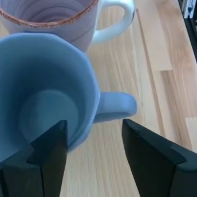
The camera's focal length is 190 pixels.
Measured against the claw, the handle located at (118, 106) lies right.
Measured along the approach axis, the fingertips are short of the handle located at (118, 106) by 0.014 m.
